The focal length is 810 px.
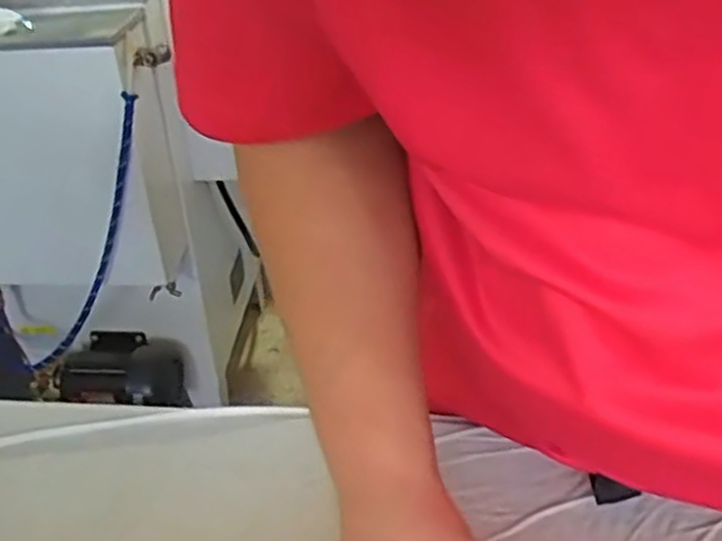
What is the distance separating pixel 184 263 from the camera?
130.1 cm

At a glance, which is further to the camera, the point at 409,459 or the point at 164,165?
the point at 164,165

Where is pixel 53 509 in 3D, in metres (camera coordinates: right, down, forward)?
(-0.180, 0.140, 0.469)

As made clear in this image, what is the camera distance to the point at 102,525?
0.460 meters

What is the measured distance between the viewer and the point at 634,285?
0.317 meters

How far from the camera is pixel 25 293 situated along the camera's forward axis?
126.0 cm

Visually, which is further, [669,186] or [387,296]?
[387,296]

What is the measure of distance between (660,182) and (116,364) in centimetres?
121.2

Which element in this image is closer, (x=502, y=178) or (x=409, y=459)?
(x=502, y=178)

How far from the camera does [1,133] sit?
1.103 m

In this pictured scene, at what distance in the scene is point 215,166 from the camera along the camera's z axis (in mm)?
1349

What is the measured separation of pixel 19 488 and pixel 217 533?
0.129 metres

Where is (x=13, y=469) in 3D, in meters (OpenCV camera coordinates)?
(-0.212, 0.121, 0.490)

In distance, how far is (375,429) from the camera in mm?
355

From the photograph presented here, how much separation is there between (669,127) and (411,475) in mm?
179

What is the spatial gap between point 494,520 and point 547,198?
213 millimetres

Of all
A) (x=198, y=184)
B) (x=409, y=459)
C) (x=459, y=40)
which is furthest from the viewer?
(x=198, y=184)

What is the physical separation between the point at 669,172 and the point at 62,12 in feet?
3.590

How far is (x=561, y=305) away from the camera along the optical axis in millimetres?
344

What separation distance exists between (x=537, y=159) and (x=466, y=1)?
0.068 m

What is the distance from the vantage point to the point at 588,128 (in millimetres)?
266

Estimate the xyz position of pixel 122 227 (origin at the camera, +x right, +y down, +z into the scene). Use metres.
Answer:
(-0.340, -0.061, 1.143)

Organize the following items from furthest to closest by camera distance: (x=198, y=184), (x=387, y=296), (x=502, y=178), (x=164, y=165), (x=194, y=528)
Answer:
(x=198, y=184) → (x=164, y=165) → (x=194, y=528) → (x=387, y=296) → (x=502, y=178)
